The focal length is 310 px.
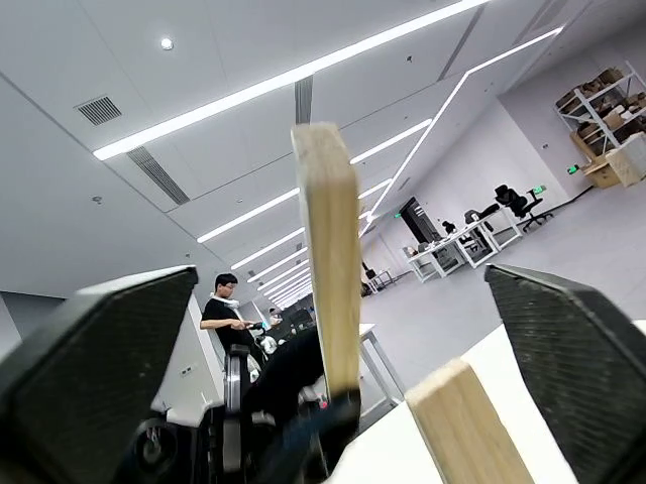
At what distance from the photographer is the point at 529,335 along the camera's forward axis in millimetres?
77

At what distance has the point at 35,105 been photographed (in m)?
1.657

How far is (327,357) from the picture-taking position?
4.31 inches

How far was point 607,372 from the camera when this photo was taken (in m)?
0.054

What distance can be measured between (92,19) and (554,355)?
2.210 meters

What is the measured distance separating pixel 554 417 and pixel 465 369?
3.86 inches

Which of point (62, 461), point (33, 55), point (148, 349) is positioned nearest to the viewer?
point (62, 461)

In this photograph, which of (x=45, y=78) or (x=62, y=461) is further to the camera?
(x=45, y=78)

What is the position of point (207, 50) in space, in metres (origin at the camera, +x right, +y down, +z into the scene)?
(-0.787, -1.278, 1.902)

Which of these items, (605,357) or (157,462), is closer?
(605,357)

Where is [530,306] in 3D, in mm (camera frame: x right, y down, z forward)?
(48, 12, 75)

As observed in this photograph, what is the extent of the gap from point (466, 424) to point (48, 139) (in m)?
2.629

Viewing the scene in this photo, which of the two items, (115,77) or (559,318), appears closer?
(559,318)

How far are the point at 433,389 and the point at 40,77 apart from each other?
2.333 metres

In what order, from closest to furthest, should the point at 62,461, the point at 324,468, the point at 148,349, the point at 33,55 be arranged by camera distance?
the point at 62,461
the point at 148,349
the point at 324,468
the point at 33,55

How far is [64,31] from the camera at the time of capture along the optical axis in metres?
1.450

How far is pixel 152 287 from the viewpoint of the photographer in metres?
0.074

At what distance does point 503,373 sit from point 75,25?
7.387 feet

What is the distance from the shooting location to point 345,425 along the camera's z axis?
0.119m

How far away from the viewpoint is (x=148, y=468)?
0.148 metres

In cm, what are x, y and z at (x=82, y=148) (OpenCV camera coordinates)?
(-167.3, -71.8, 203.1)

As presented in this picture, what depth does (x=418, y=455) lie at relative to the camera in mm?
516
